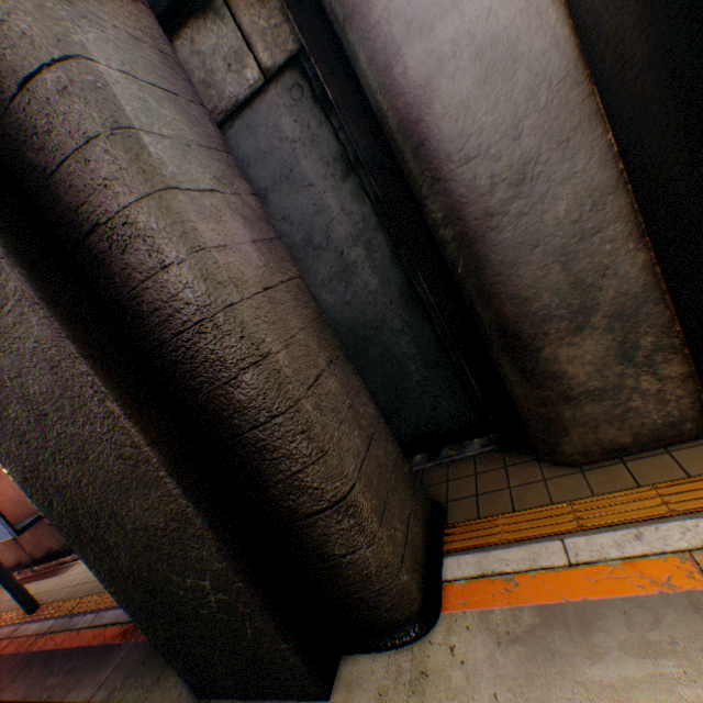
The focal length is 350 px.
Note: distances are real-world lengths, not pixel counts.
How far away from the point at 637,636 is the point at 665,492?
1.16 metres

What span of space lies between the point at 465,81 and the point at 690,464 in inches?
139

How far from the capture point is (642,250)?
2.69 metres

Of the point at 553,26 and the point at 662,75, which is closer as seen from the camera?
the point at 553,26

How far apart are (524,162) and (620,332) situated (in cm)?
160

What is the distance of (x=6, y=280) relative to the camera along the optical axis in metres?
2.03

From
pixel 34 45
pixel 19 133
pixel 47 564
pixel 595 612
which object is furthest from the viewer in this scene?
pixel 47 564

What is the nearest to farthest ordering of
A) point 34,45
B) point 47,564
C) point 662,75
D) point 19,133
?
point 34,45, point 19,133, point 662,75, point 47,564

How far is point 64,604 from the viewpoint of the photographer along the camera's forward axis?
256 inches

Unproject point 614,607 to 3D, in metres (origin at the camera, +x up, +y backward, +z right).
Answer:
(-1.68, -2.30, 1.72)

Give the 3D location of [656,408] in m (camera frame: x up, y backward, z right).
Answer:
(-0.49, -3.06, 2.65)

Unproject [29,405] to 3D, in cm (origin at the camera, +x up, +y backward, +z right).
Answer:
(-37, -240, -220)

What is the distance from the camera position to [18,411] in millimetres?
2455

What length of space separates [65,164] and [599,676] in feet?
14.3

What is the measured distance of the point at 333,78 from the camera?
3283 millimetres

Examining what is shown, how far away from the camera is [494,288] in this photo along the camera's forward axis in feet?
10.1

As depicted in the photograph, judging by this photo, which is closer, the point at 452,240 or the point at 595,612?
the point at 595,612

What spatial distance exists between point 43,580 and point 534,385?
11.5 metres

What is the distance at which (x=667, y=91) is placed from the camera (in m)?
2.61

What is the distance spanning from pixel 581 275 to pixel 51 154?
3.78 metres

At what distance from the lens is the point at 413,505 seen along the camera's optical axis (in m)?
3.42

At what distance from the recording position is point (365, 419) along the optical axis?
3.26 meters

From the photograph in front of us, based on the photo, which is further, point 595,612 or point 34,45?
point 595,612
